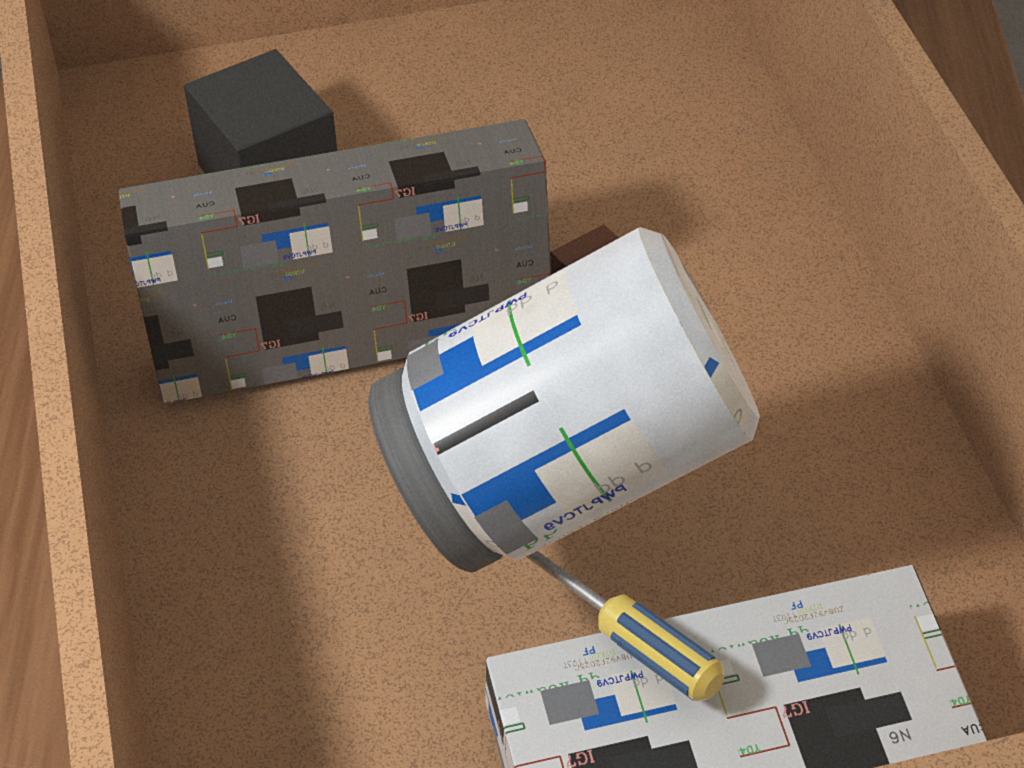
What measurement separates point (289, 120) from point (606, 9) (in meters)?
0.232

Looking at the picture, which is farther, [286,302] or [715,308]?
[715,308]

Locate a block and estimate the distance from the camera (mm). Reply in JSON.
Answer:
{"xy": [257, 115], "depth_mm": 883}

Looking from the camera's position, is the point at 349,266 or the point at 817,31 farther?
the point at 817,31

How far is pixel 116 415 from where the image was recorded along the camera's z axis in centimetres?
82.7

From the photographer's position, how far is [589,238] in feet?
2.826

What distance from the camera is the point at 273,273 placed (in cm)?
79.4

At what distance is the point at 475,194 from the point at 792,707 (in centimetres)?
26.5

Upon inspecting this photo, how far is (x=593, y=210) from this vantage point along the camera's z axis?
0.914 m

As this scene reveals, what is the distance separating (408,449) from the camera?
65.0 centimetres

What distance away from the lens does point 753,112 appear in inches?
37.91

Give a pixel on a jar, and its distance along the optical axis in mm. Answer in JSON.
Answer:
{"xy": [561, 404], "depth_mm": 635}

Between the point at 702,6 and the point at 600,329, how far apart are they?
44.3cm

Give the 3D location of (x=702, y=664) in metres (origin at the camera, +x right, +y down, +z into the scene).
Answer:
(0.068, 0.101, 0.652)

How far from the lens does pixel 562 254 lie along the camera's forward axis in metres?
0.854

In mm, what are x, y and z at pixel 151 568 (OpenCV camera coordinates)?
(-153, 78, 770)

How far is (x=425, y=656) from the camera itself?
2.423 feet

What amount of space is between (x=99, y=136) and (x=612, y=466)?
433 mm

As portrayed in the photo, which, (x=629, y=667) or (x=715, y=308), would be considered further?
(x=715, y=308)
